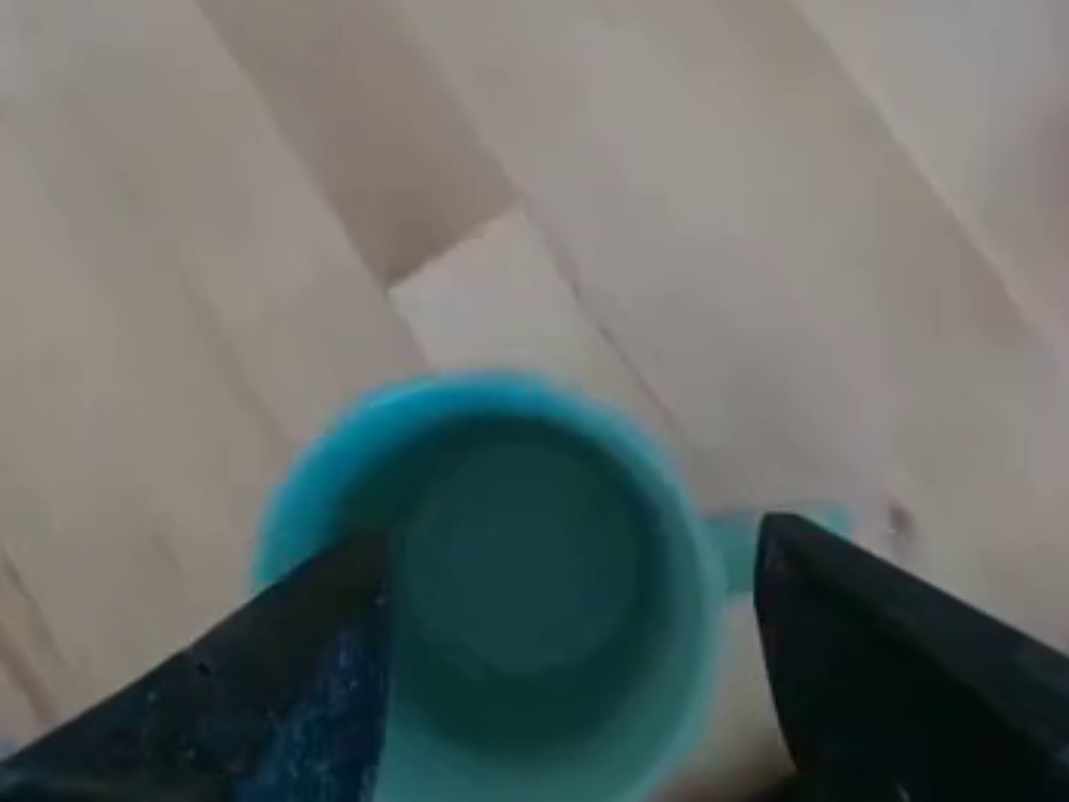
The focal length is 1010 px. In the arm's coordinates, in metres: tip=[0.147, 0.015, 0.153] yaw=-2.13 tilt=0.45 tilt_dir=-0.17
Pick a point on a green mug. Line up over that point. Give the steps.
Green mug: pixel (500, 598)
Where the gripper would land: (641, 506)
Offset right in the image ≈ -0.038 m
Offset up in the image ≈ -0.025 m
Image right, in the arm's axes = (cos(yaw), sin(yaw)) = (cos(-2.13), sin(-2.13)) = (-0.531, -0.848)
Image up, in the arm's axes = (-sin(yaw), cos(yaw)) = (0.848, -0.531)
Move = offset right × image right + offset up × image up = -0.038 × (-0.531, -0.848) + (-0.025) × (0.848, -0.531) = (-0.001, 0.045) m
New position = tip + move = (0.147, 0.015) + (-0.001, 0.045) = (0.146, 0.060) m
Length of the move = √((-0.001)² + 0.045²) = 0.045 m
Lined up before the move (within 0.02 m)? 0.045 ≥ 0.02, so no
